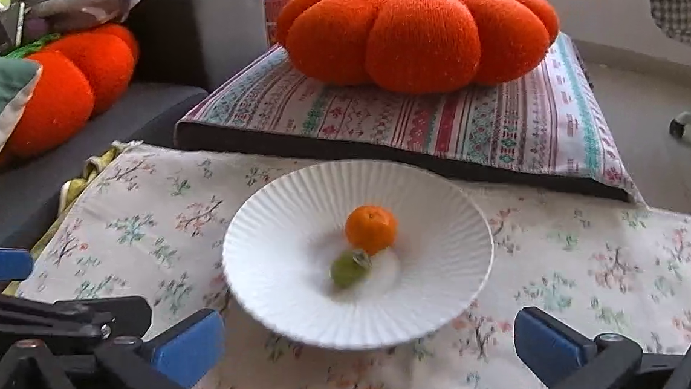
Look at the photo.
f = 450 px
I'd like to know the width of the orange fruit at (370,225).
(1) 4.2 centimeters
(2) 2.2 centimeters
1

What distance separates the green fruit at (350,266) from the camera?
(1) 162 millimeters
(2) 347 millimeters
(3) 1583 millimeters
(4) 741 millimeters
2

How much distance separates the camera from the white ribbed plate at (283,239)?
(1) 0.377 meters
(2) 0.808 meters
1

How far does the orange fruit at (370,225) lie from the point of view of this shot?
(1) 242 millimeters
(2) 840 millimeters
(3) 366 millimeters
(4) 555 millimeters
3

